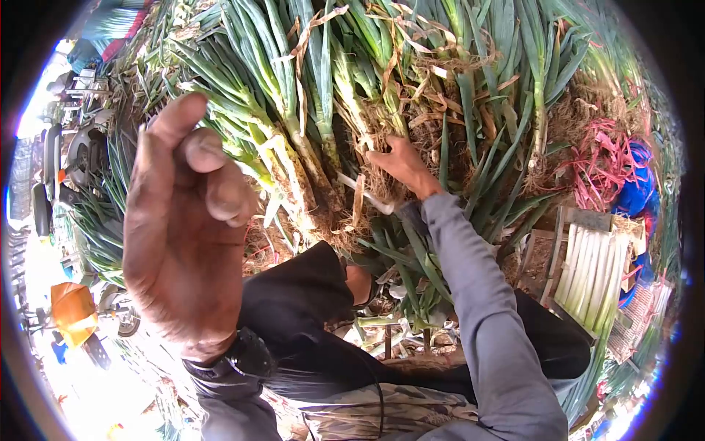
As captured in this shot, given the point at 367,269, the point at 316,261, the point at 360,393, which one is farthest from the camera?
the point at 367,269

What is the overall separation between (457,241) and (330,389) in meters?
0.325

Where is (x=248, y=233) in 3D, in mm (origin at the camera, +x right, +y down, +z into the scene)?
(-331, 19, 678)

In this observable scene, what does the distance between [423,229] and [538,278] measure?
0.618 meters

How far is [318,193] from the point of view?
566 mm

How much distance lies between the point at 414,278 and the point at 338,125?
18.36 inches

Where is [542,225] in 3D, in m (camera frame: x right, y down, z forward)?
(0.649, -0.007, 0.562)

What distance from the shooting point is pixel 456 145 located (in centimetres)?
49.1

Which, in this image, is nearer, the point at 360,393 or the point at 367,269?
the point at 360,393

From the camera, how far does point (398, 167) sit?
0.389 meters

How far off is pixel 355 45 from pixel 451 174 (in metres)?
0.445

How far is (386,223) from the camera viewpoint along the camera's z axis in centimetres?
58.1

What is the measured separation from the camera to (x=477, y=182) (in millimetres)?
501

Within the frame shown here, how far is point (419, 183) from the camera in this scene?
0.373 meters

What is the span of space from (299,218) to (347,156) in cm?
20.9

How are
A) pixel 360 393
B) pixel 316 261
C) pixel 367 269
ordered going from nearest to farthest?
1. pixel 360 393
2. pixel 316 261
3. pixel 367 269

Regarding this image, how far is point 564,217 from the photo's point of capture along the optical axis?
0.394 m

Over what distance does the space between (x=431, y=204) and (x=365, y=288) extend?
0.334 meters

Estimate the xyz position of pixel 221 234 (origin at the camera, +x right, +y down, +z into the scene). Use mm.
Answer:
(-83, 4, 128)

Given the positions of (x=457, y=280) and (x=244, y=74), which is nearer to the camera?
(x=457, y=280)

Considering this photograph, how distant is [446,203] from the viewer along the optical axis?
1.135ft

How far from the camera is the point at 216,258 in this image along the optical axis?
0.122 metres
